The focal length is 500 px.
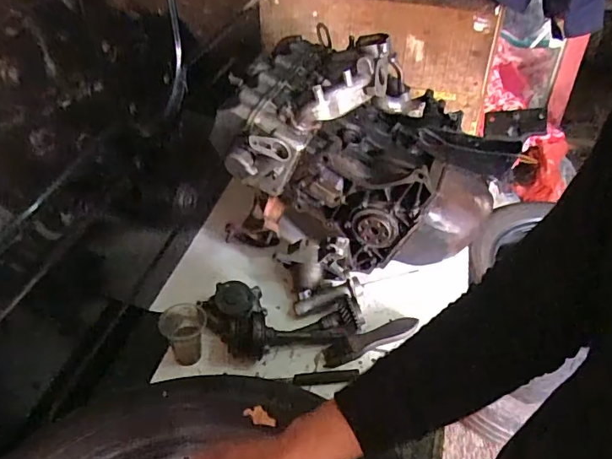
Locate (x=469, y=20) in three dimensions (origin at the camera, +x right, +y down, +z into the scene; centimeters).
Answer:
(34.7, -43.7, 105.8)

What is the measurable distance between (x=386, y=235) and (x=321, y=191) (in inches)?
5.37

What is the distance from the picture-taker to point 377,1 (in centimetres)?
107.5

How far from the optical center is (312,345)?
33.07 inches

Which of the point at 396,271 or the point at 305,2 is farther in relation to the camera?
the point at 305,2

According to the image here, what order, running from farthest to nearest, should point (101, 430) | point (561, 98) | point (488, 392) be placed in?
point (561, 98) > point (101, 430) > point (488, 392)

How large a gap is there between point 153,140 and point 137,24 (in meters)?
0.206

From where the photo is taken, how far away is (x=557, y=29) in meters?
0.948

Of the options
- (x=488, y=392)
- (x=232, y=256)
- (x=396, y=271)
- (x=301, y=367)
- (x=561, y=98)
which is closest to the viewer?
(x=488, y=392)

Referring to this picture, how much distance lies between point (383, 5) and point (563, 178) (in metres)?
1.377

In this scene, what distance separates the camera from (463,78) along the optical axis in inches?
44.70

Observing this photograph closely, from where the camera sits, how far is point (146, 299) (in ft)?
3.102

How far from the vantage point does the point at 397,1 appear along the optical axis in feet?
3.466

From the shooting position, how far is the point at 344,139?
911mm

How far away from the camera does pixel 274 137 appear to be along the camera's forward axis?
32.37 inches

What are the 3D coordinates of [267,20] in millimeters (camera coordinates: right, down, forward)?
(-81, -460, 1169)

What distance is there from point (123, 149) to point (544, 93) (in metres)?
2.062

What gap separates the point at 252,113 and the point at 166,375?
1.451 feet

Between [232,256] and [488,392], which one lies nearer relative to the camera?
[488,392]

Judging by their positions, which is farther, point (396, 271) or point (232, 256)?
point (232, 256)

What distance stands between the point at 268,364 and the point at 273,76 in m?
0.497

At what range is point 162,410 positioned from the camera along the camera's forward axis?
57.6 centimetres

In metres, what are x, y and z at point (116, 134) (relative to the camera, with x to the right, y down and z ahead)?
(-0.302, -0.150, 0.862)
